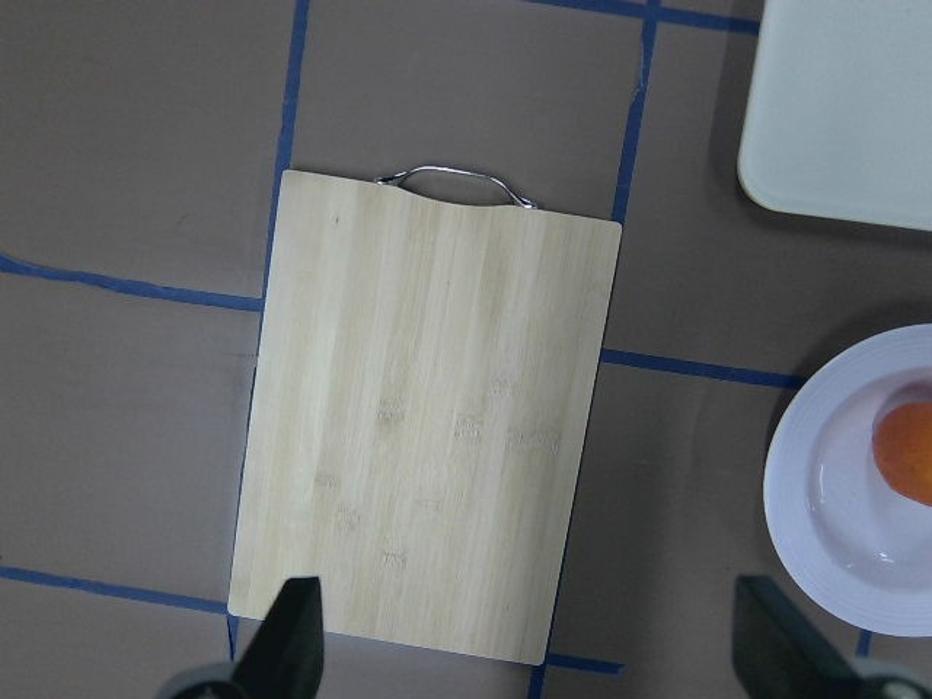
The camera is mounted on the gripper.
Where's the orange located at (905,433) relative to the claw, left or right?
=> Right
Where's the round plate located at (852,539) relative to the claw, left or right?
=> Right
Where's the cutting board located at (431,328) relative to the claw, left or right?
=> Left
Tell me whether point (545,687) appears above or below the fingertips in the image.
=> Below
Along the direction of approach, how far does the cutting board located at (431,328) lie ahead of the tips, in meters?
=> 0.332 meters
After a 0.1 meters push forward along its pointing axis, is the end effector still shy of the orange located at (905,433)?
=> Yes
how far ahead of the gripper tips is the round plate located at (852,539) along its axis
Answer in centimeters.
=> 32.2 centimeters
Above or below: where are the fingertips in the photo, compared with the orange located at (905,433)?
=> Below
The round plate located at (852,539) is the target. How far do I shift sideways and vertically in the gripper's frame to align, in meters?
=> 0.264 meters right, 0.116 meters down
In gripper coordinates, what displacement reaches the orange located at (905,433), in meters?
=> 0.272 meters right, 0.028 meters down, 0.285 meters forward
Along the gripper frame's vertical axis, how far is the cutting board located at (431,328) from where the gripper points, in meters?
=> 0.037 meters up
